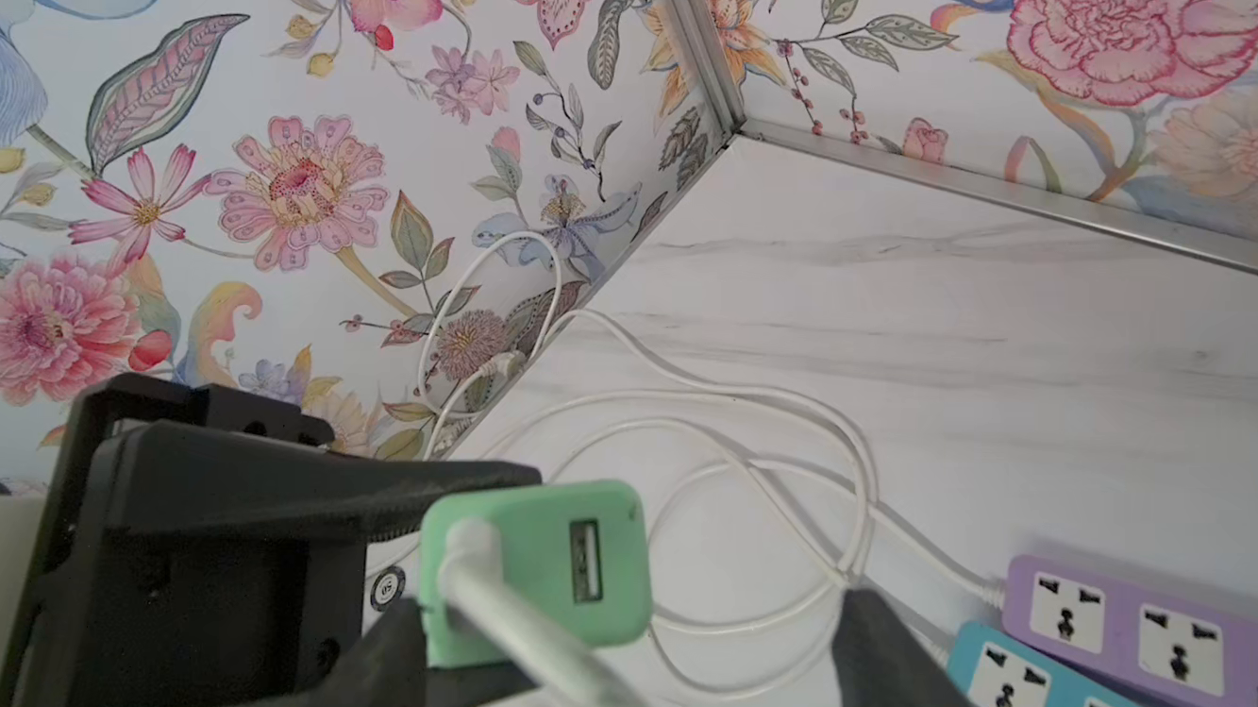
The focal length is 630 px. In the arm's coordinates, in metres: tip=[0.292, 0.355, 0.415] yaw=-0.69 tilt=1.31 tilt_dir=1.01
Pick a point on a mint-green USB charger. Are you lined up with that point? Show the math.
Mint-green USB charger: pixel (561, 573)
Going straight down, the gripper lands at: (625, 642)
Gap right in the picture: about -0.010 m
Gap up in the picture: about 0.011 m
Picture right, in the arm's axes = (cos(yaw), sin(yaw)) = (cos(-0.69), sin(-0.69)) = (0.771, -0.637)
Picture up, in the arm's axes = (-sin(yaw), cos(yaw)) = (0.637, 0.771)
Move = gap right * picture right + gap up * picture up = -0.010 * (0.771, -0.637) + 0.011 * (0.637, 0.771) = (-0.001, 0.015) m
Goal = tip + move = (0.292, 0.355) + (-0.001, 0.015) = (0.291, 0.370) m
Length of the move = sqrt((-0.001)^2 + 0.015^2) = 0.015 m
Lined up (within 0.02 m)? 0.015 < 0.02, so yes
